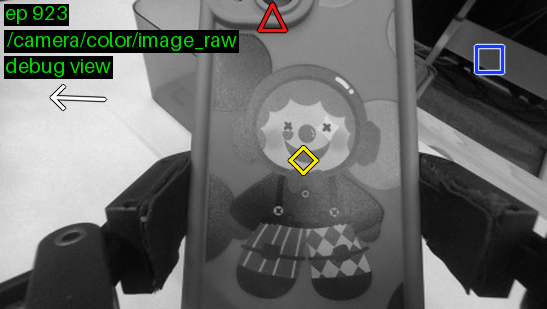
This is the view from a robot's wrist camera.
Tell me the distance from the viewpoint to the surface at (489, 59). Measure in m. about 1.335 m
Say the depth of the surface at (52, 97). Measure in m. about 0.285 m
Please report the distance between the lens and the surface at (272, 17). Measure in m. about 0.086 m
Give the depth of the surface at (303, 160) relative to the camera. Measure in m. about 0.083 m
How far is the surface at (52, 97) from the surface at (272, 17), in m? about 0.301 m
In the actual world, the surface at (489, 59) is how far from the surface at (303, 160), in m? about 1.684 m
